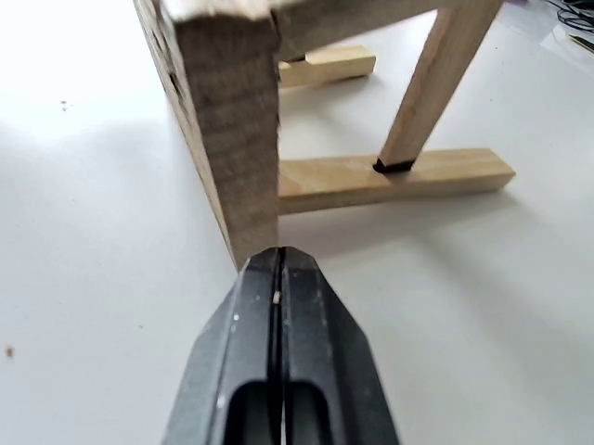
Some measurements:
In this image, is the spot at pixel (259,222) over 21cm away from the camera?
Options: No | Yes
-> No
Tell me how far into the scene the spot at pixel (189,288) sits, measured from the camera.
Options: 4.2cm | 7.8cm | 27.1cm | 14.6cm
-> 14.6cm
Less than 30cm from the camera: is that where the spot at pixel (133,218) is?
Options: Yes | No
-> Yes
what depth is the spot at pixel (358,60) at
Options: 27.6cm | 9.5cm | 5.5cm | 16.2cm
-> 27.6cm
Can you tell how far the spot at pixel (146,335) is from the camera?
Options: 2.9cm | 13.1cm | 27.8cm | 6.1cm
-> 13.1cm
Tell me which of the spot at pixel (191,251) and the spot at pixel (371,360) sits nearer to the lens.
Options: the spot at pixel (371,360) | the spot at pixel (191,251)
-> the spot at pixel (371,360)
